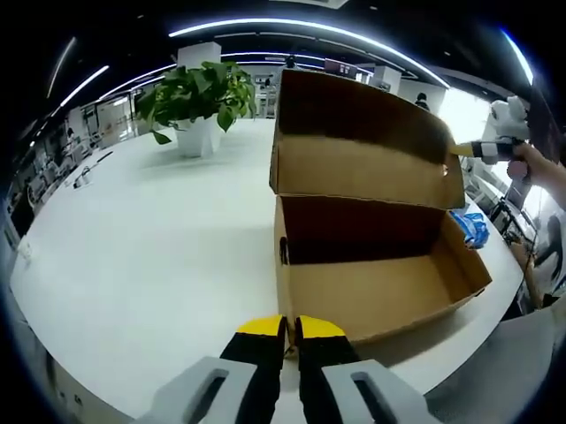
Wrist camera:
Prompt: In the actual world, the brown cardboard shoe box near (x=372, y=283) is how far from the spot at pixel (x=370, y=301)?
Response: Approx. 1.1 inches

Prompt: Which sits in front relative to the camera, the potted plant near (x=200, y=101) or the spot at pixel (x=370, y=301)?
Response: The spot at pixel (x=370, y=301)

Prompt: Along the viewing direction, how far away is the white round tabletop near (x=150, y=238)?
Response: Approx. 9.7 inches

